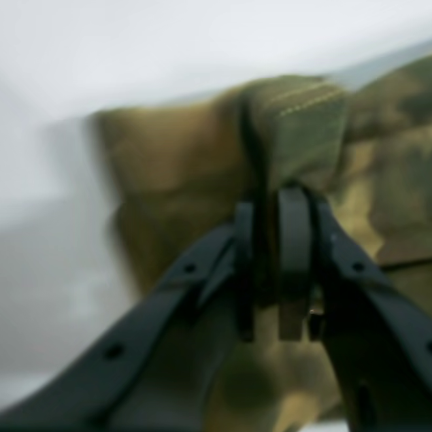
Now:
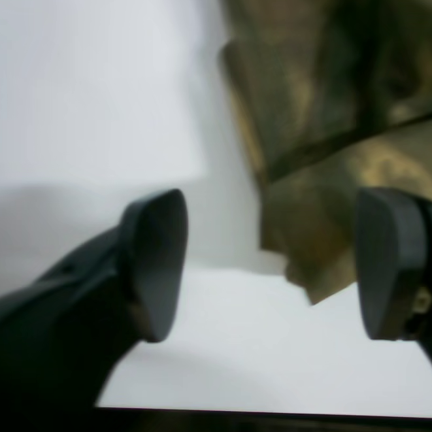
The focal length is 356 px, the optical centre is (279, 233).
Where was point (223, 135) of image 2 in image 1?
[99, 289]
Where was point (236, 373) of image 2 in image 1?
out of view
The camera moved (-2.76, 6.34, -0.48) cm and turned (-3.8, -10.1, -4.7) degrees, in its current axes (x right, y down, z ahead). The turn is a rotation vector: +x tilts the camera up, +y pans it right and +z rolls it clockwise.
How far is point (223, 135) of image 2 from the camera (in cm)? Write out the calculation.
Same point in image 1: (99, 289)
Lens distortion: small
With the camera's turn undone = (99, 289) rotated by (3.8, 10.1, 4.7) degrees = (170, 251)
Shift in y = 251 - 135 = 116 px
Pixels from centre = 251 - 233 = 18 px
Depth = (focal length * move down - pixels from centre * move ahead) / shift = (356 * 6.34 - 18 * (-0.48)) / 116 = (2257.04 - (-8.64)) / 116 = 2265.68 / 116 = 19.5 cm
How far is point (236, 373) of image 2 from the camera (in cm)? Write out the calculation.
Same point in image 1: out of view, so can't triangulate
Depth by eye ≈ 23.6 cm
